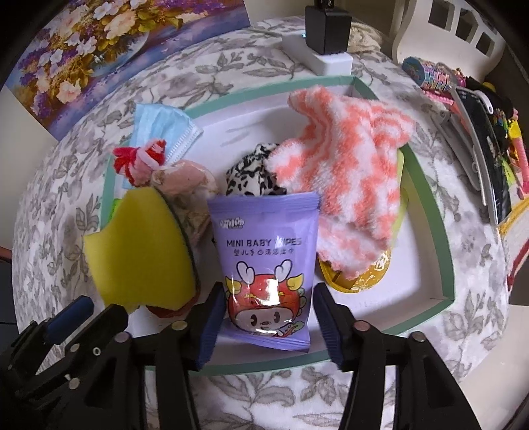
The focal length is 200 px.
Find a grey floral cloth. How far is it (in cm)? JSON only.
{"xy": [231, 69], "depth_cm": 21.3}
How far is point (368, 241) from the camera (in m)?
0.11
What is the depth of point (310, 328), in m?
0.14
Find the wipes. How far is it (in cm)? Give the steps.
Position in the image: (266, 271)
Opposite edges: (222, 272), (314, 272)
Span in pixels = 314 − 222 = 92 px
True span ≈ 5.4 cm
Depth = focal length × true span ÷ span in pixels = 200 × 5.4 ÷ 92 = 11.7 cm
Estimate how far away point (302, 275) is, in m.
0.11
